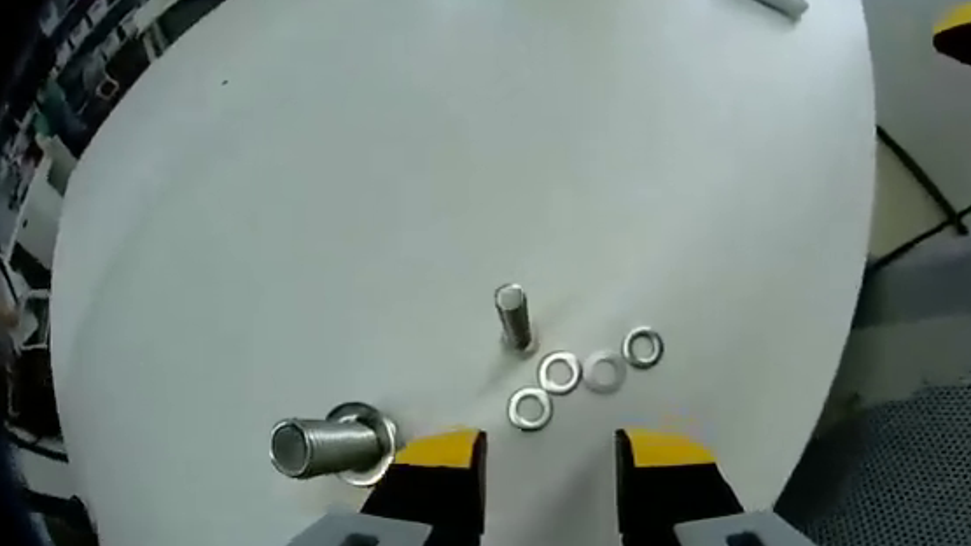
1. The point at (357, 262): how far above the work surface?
0.0 centimeters
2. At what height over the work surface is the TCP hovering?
3.2 centimeters
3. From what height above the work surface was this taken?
16.6 centimeters
